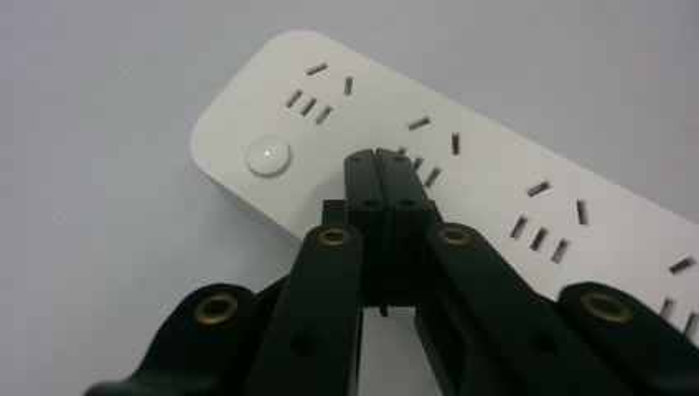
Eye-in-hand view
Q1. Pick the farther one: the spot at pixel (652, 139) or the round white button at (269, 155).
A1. The spot at pixel (652, 139), I'd say.

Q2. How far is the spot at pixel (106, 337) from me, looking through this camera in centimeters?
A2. 13.2 centimetres.

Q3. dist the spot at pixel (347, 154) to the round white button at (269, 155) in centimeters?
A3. About 2.6 centimetres.

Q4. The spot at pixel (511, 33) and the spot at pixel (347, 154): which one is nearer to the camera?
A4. The spot at pixel (347, 154), by the look of it.

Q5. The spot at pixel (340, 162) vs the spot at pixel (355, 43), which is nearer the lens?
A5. It looks like the spot at pixel (340, 162) is nearer.

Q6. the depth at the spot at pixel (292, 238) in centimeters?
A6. 12.0 centimetres or so.

